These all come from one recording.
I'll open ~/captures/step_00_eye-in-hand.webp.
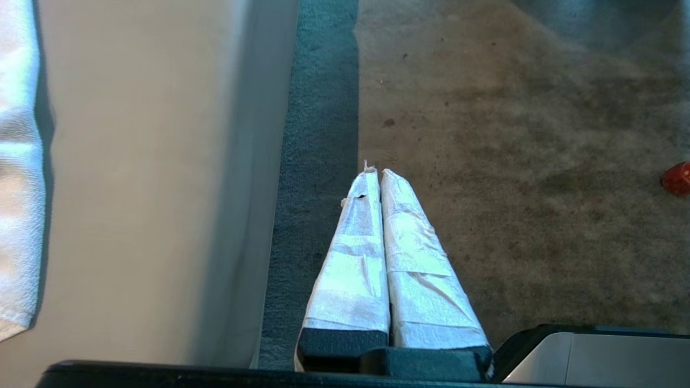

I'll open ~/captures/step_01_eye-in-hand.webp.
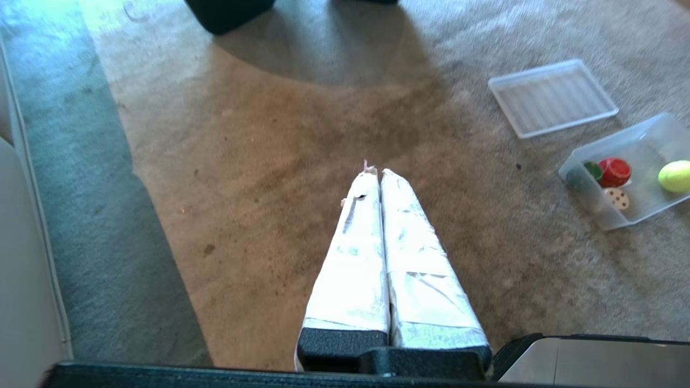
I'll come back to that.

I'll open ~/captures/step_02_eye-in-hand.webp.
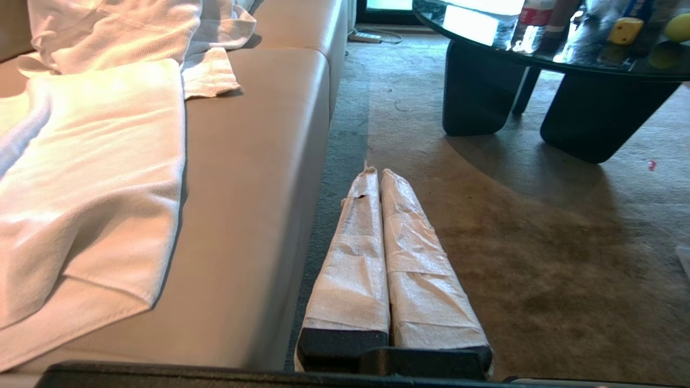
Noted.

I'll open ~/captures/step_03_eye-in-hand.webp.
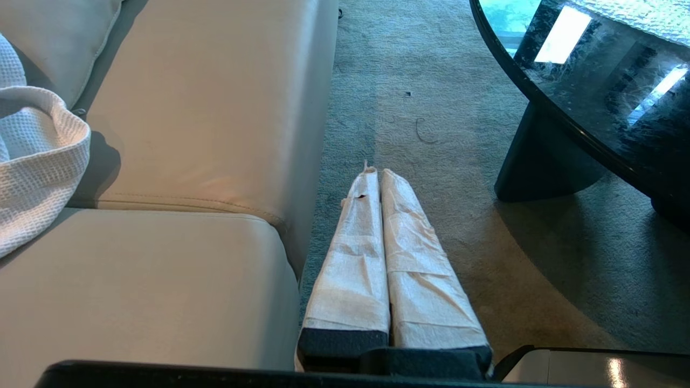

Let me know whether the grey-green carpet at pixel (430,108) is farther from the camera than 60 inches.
no

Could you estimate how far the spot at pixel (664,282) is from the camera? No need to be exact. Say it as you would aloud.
twenty-nine inches

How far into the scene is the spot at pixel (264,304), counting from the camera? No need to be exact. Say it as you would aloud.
twelve inches

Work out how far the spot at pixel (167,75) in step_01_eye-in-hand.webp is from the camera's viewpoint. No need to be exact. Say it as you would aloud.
thirty-six inches

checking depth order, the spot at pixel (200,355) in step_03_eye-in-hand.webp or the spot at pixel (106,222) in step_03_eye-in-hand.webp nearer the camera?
the spot at pixel (200,355) in step_03_eye-in-hand.webp

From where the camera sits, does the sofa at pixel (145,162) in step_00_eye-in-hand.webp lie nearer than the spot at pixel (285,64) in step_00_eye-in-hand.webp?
yes

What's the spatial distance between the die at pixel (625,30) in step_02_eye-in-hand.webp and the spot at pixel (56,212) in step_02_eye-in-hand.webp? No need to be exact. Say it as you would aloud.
forty-seven inches

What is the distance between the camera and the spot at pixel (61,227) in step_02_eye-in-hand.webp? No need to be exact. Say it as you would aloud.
fourteen inches

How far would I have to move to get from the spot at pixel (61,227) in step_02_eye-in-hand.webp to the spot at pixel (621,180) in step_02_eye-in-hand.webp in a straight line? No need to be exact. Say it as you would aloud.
fifty-eight inches

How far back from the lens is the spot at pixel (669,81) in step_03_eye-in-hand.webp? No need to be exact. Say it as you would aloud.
sixteen inches

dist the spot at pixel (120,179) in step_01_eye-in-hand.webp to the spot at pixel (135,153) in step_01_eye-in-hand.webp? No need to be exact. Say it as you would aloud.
three inches

